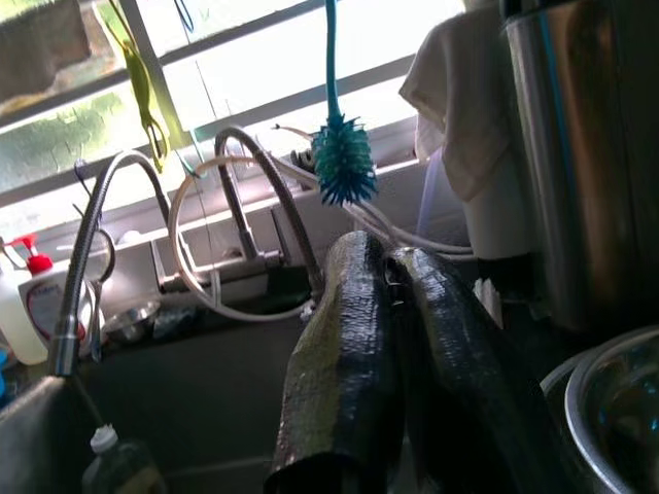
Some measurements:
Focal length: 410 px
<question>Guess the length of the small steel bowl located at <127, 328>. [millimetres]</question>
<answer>78 millimetres</answer>
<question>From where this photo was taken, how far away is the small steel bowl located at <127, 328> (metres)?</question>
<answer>0.59 metres</answer>
